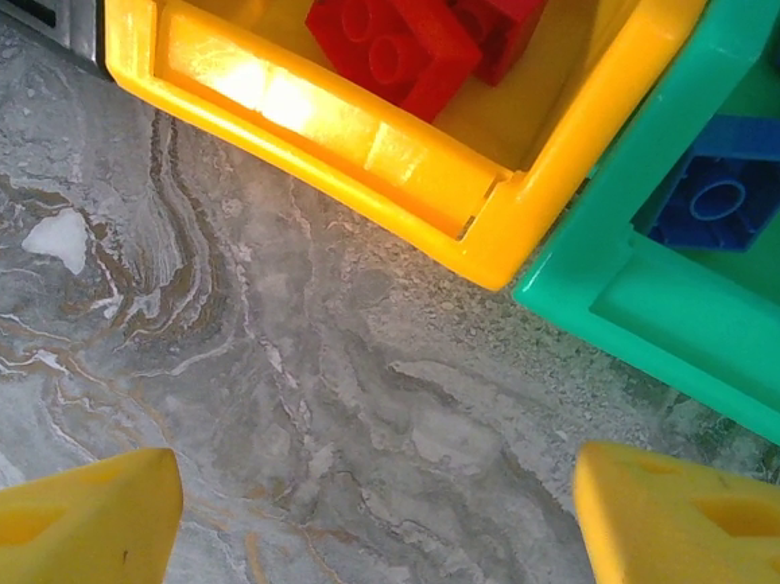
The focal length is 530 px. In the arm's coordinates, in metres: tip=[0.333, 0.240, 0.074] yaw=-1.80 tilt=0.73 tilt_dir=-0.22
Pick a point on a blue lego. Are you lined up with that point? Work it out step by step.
Blue lego: at (721, 198)
Where the gripper would land if lowered vertically: (379, 456)
Offset right in the picture ≈ 0.092 m
Offset up in the picture ≈ 0.065 m
Picture right, in the arm's axes = (cos(yaw), sin(yaw)) = (cos(-1.80), sin(-1.80)) = (-0.227, -0.974)
Picture up, in the arm's axes = (-sin(yaw), cos(yaw)) = (0.974, -0.227)
Move = offset right × picture right + offset up × picture up = 0.092 × (-0.227, -0.974) + 0.065 × (0.974, -0.227) = (0.042, -0.104) m
Target = tip + move = (0.333, 0.240) + (0.042, -0.104) = (0.375, 0.136) m
Distance to move = √(0.042² + (-0.104)²) = 0.112 m
Lined up (within 0.02 m)? 0.112 ≥ 0.02, so no
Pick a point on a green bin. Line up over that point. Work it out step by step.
Green bin: at (640, 299)
Where the gripper would land if lowered vertically: (379, 456)
Offset right in the picture ≈ 0.058 m
Offset up in the picture ≈ 0.034 m
Picture right, in the arm's axes = (cos(yaw), sin(yaw)) = (cos(-1.80), sin(-1.80)) = (-0.227, -0.974)
Picture up, in the arm's axes = (-sin(yaw), cos(yaw)) = (0.974, -0.227)
Move = offset right × picture right + offset up × picture up = 0.058 × (-0.227, -0.974) + 0.034 × (0.974, -0.227) = (0.020, -0.064) m
Target = tip + move = (0.333, 0.240) + (0.020, -0.064) = (0.353, 0.176) m
Distance to move = √(0.020² + (-0.064)²) = 0.067 m
Already lined up (within 0.02 m)? 0.067 ≥ 0.02, so no
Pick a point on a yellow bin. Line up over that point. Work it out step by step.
Yellow bin: at (317, 124)
Where the gripper would land if lowered vertically: (379, 456)
Offset right in the picture ≈ -0.014 m
Offset up in the picture ≈ 0.078 m
Picture right, in the arm's axes = (cos(yaw), sin(yaw)) = (cos(-1.80), sin(-1.80)) = (-0.227, -0.974)
Picture up, in the arm's axes = (-sin(yaw), cos(yaw)) = (0.974, -0.227)
Move = offset right × picture right + offset up × picture up = -0.014 × (-0.227, -0.974) + 0.078 × (0.974, -0.227) = (0.079, -0.004) m
Target = tip + move = (0.333, 0.240) + (0.079, -0.004) = (0.412, 0.236) m
Distance to move = √(0.079² + (-0.004)²) = 0.079 m
Already lined up (within 0.02 m)? 0.079 ≥ 0.02, so no
